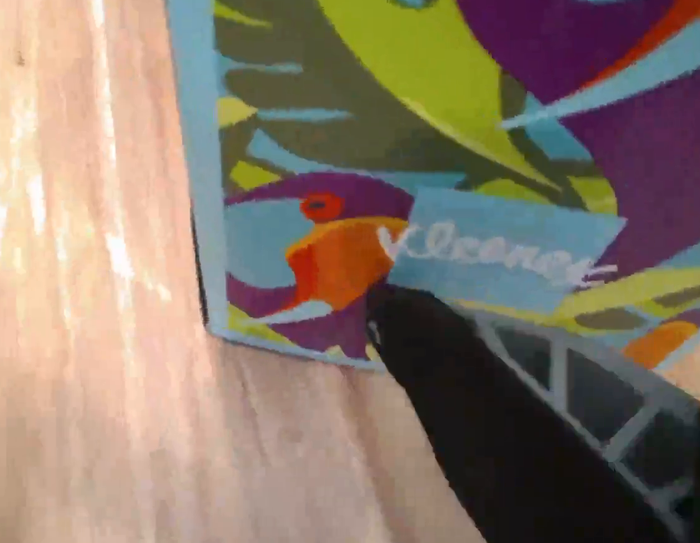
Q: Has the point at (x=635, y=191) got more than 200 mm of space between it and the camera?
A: no
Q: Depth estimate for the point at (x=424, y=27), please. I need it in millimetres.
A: 76
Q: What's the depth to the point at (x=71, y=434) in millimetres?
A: 151
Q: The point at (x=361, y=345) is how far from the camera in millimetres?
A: 156
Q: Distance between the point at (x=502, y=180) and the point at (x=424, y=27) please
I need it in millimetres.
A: 32
